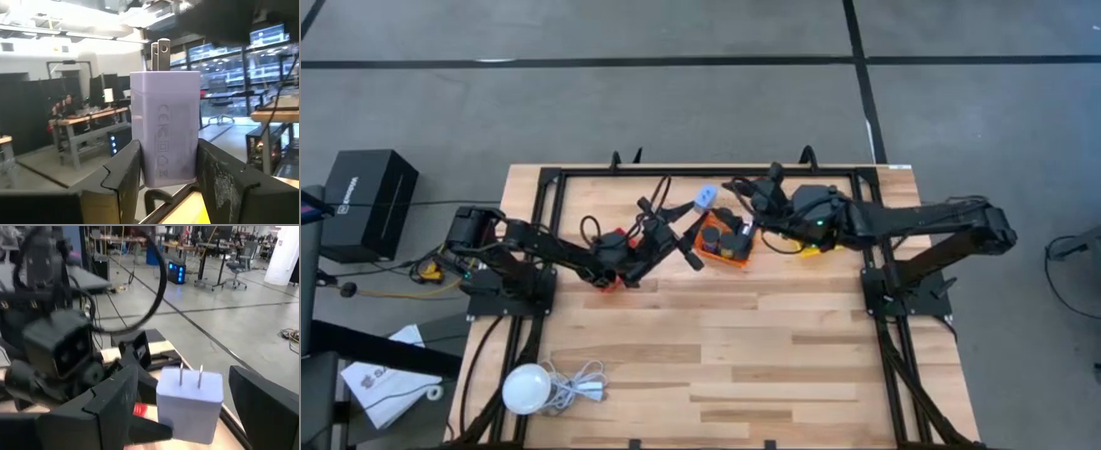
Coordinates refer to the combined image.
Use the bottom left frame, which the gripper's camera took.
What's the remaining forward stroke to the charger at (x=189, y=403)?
1.6 centimeters
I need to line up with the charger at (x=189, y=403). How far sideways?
0.6 centimeters right
